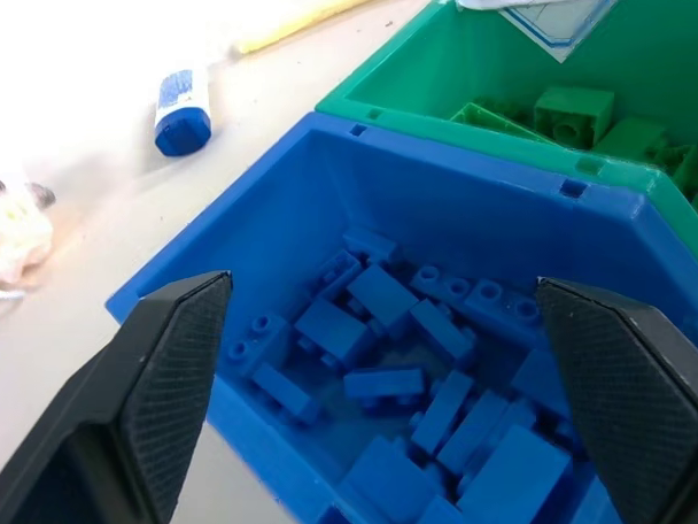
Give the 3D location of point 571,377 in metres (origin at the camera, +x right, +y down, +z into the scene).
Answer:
(0.043, 0.022, 0.086)

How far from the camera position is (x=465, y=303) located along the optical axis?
19.4 cm

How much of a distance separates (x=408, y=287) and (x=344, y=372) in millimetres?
51

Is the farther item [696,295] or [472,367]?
[472,367]

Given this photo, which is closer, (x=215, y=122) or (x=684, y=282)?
(x=684, y=282)

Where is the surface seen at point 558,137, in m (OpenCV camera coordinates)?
(0.114, -0.068, 0.245)

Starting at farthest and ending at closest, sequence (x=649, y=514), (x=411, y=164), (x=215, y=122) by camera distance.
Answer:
1. (x=215, y=122)
2. (x=411, y=164)
3. (x=649, y=514)

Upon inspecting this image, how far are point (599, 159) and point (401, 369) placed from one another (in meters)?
0.109

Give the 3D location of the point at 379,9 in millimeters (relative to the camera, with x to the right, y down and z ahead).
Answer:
(30, -253, 449)

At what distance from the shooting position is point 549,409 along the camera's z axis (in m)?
0.156

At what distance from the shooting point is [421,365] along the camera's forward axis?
19.3cm

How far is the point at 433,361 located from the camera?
0.197 m

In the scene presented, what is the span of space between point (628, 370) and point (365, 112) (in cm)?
16.4

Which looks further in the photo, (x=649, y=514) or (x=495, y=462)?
(x=495, y=462)

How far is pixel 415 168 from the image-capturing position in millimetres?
182

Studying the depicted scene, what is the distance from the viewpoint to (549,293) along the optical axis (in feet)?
0.318

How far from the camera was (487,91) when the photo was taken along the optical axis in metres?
0.280

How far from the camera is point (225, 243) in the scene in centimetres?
20.1

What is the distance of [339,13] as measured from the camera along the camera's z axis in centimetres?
47.9

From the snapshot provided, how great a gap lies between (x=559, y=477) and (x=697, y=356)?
0.084 metres

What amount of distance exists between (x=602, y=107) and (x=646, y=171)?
117 millimetres

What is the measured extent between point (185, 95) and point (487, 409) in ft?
1.189

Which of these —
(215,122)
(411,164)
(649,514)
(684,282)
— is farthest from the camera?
(215,122)
